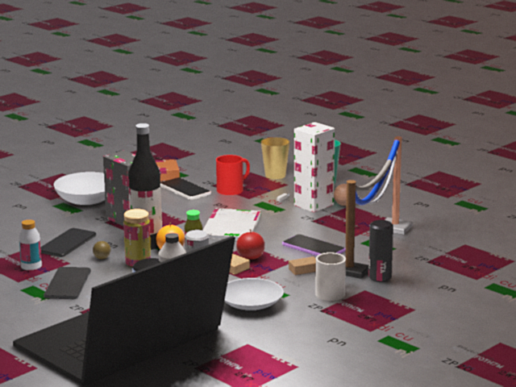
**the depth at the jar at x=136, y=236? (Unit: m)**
I'd estimate 3.20 m.

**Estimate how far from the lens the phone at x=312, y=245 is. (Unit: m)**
3.33 m.

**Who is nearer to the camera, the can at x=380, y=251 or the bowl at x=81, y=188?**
The nearer one is the can.

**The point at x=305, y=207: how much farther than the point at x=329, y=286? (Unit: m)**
It's 0.52 m deeper.

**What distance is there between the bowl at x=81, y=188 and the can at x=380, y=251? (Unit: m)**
Straight line: 0.95 m.

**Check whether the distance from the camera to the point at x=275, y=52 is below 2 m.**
No

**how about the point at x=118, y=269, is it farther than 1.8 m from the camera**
Yes

